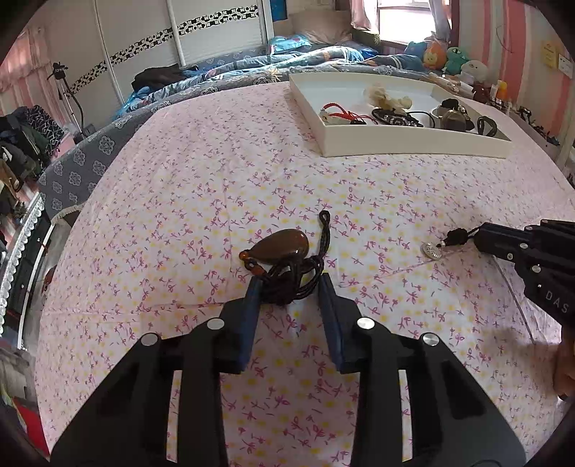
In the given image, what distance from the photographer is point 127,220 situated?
0.585 feet

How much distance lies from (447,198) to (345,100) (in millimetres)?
234

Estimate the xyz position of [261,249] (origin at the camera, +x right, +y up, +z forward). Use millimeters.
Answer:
(-17, -13, 139)

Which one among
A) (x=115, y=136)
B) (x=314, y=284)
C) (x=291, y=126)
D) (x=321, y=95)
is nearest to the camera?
(x=314, y=284)

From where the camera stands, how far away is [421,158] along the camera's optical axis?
204 mm

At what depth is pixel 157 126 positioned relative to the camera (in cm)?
32.8

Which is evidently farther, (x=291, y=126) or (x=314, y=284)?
(x=291, y=126)

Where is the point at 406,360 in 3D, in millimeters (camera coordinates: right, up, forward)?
(42, -47, 61)

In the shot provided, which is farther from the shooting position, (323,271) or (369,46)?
(369,46)

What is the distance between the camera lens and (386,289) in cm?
12.3

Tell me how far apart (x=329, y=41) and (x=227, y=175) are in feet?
8.039

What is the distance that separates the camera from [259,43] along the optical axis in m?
1.818

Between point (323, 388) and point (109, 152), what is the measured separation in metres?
0.969

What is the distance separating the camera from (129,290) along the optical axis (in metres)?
0.132

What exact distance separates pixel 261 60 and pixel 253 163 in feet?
4.671

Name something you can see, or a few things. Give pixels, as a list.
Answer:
- cord (291, 283)

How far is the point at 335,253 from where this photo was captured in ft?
0.468

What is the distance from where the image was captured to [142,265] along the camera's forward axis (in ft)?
0.479
